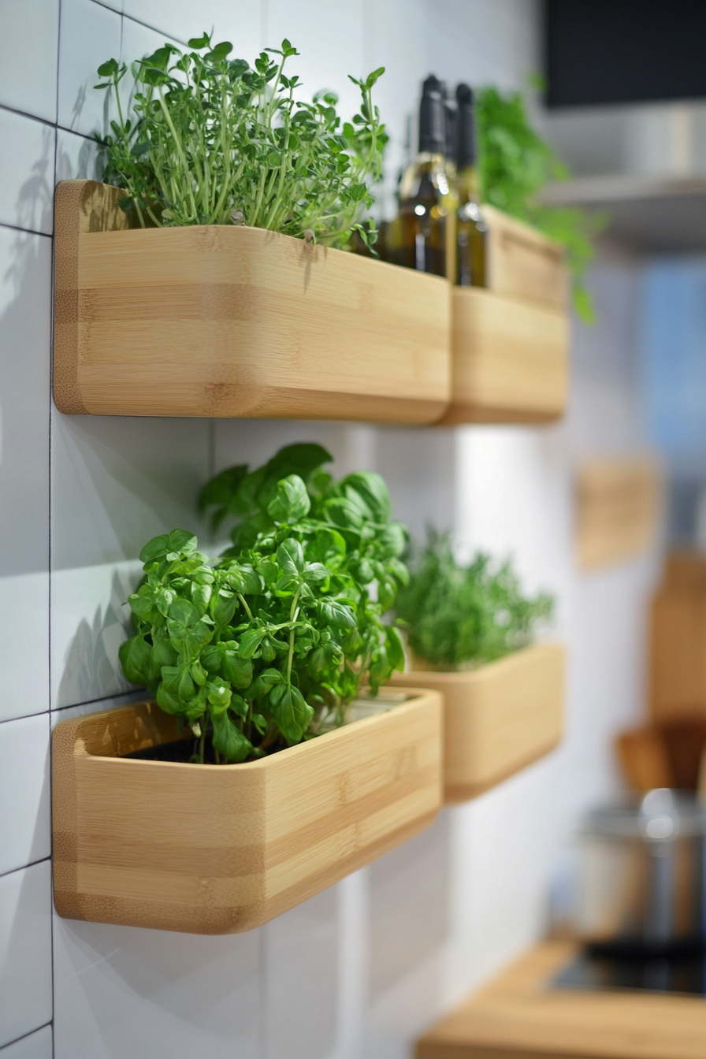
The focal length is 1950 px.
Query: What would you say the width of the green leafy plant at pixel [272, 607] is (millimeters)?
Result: About 213 mm
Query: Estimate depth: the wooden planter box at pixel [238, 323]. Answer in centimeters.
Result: About 118.1 cm
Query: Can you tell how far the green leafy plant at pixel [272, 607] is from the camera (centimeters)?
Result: About 124.1 cm
